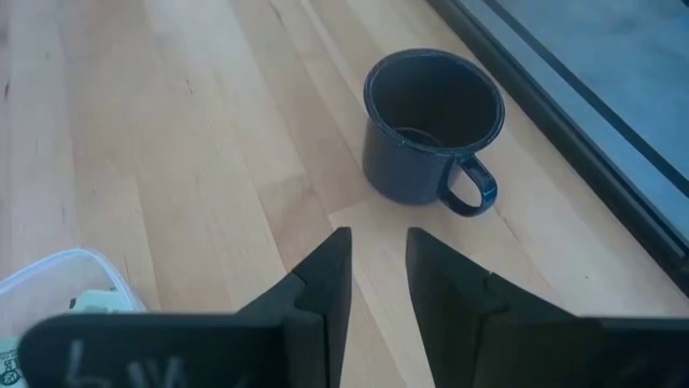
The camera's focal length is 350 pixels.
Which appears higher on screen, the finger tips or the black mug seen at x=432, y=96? the black mug seen at x=432, y=96
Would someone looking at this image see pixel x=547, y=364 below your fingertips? yes
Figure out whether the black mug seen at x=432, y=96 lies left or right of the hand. right
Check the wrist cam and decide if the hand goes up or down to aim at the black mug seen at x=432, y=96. up
